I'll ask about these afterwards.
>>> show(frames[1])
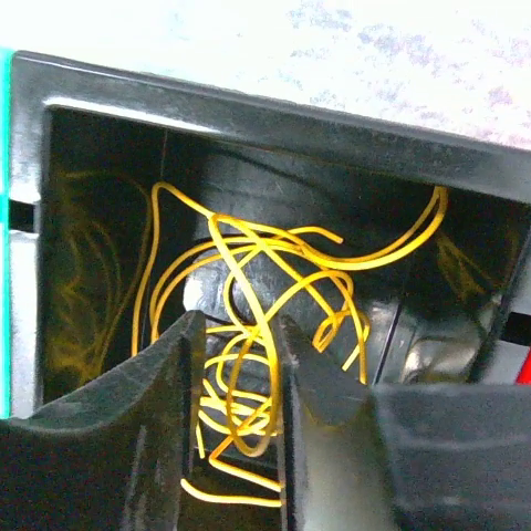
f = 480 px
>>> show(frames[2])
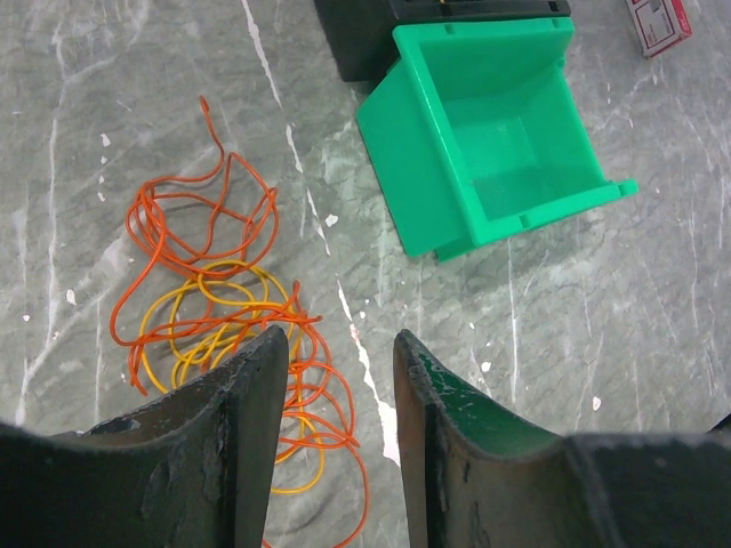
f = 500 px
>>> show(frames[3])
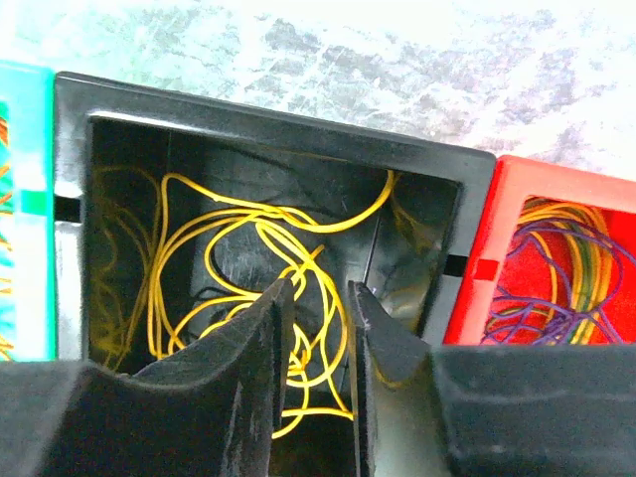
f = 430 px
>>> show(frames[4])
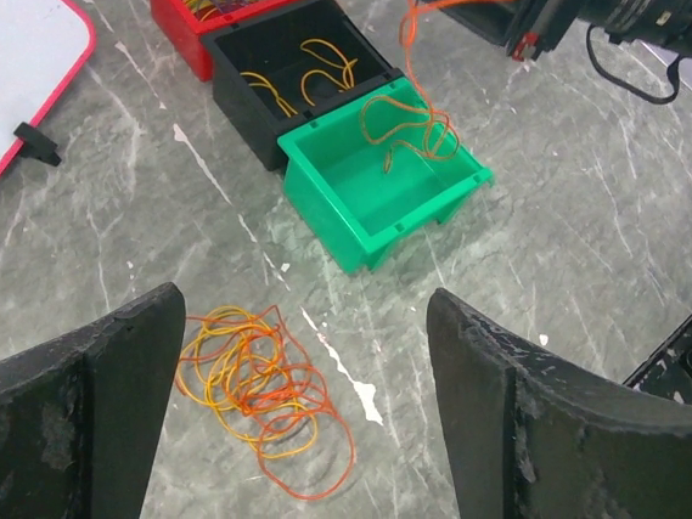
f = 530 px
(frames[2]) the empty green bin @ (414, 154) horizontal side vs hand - Right.
